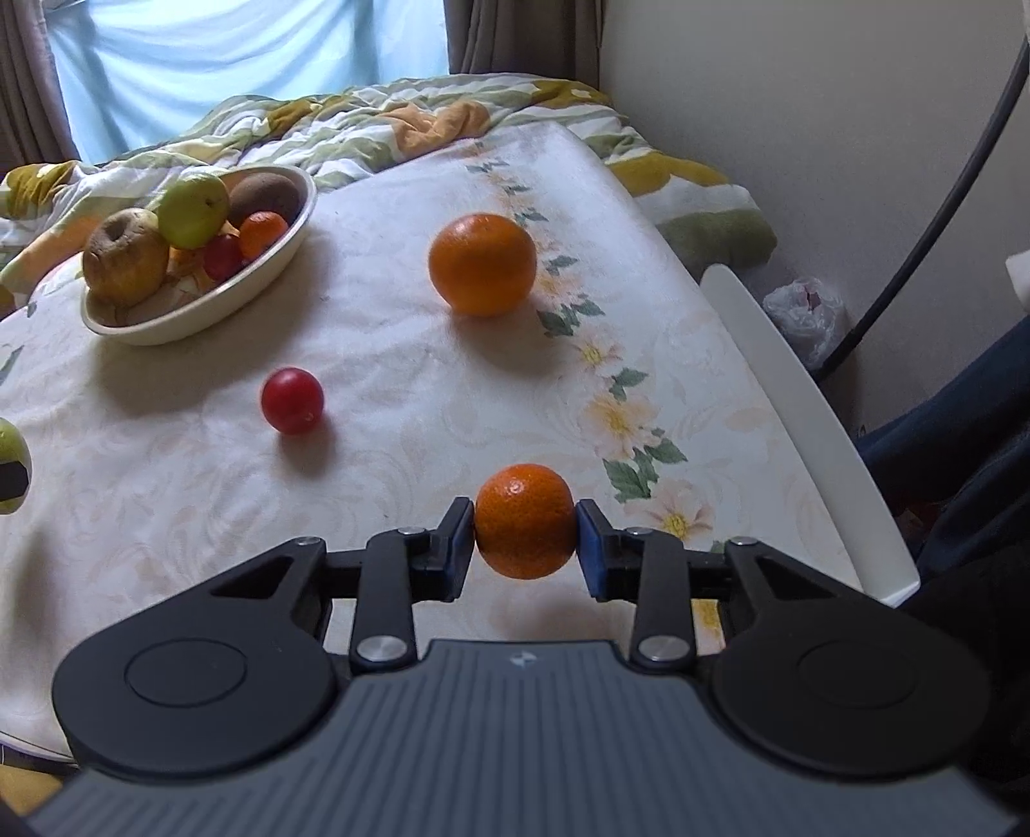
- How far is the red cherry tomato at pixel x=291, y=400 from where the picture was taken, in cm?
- 19.4 cm.
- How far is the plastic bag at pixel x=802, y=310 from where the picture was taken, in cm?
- 64.5 cm.
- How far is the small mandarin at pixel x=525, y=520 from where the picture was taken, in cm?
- 12.0 cm.
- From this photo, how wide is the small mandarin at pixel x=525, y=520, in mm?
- 27 mm.
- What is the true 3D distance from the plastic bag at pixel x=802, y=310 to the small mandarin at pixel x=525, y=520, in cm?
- 70.2 cm.
